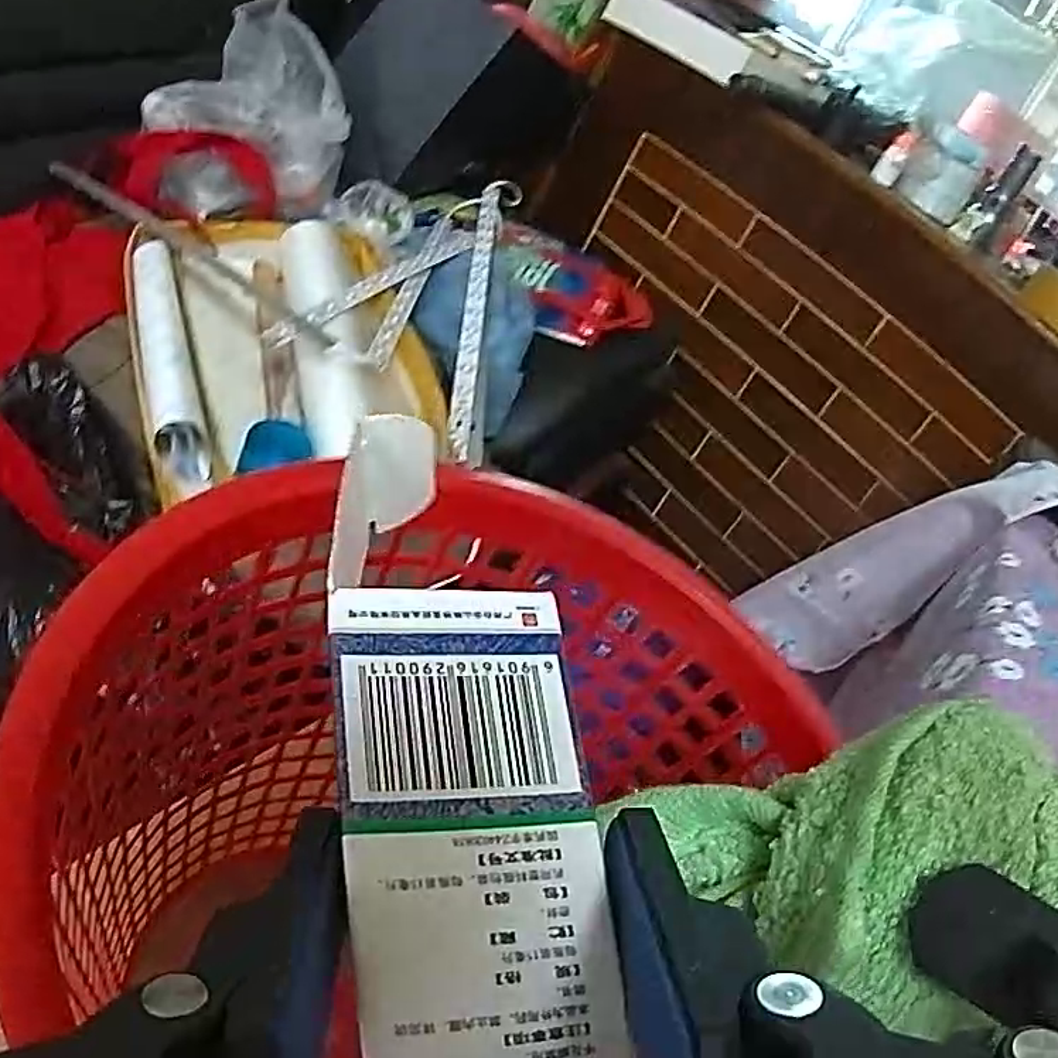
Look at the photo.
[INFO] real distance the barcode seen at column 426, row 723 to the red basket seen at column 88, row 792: 7.9 cm.
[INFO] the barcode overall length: 3.0 cm.
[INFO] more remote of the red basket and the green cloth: The red basket.
